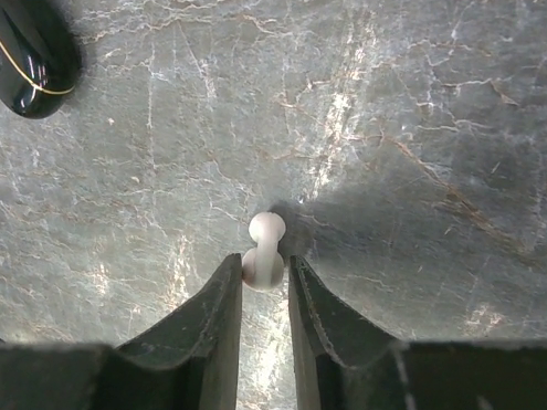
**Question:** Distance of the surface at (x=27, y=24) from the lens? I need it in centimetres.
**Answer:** It's about 16.4 centimetres away.

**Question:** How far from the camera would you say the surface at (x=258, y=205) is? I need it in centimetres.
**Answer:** I'd say 15.8 centimetres.

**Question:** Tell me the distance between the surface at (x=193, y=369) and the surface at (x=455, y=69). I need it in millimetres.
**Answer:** About 97 millimetres.

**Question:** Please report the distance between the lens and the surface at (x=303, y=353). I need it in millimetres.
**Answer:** Roughly 102 millimetres from the viewpoint.

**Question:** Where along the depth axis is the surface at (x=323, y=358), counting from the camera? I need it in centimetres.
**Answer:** The surface at (x=323, y=358) sits about 6.9 centimetres away.

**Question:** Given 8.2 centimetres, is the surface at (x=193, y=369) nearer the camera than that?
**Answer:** Yep

